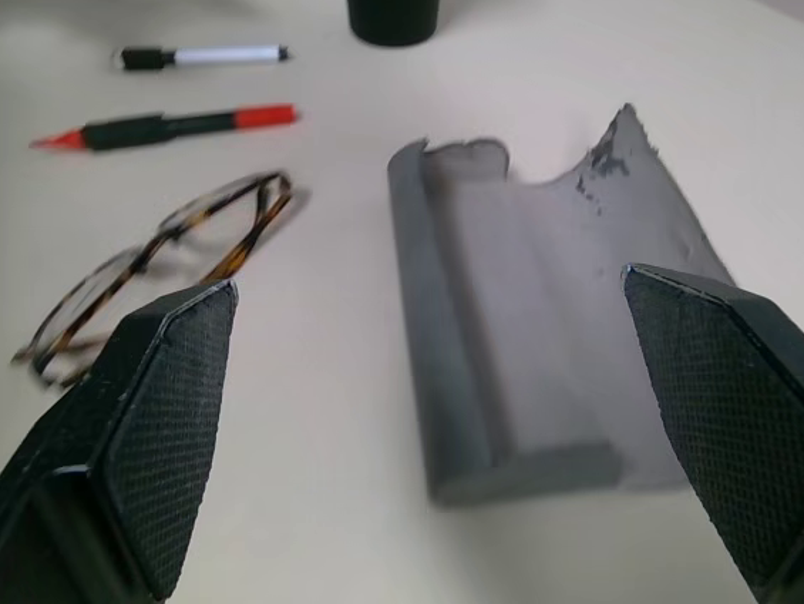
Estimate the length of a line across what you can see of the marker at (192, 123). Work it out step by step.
Real size ~ 14.8 cm
Edge pixels: (32, 145), (295, 109)
Size in pixels = sqrt((295 - 32)**2 + (145 - 109)**2) = 265 px
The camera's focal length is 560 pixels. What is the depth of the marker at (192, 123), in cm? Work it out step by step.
Depth = focal length * real size / size in pixels = 560 * 14.8 / 265 = 31.3 cm
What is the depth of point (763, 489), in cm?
6.6
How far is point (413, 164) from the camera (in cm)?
24.1
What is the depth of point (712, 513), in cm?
7.5
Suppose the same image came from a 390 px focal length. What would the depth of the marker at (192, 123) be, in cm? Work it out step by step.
Depth = focal length * real size / size in pixels = 390 * 14.8 / 265 = 21.8 cm
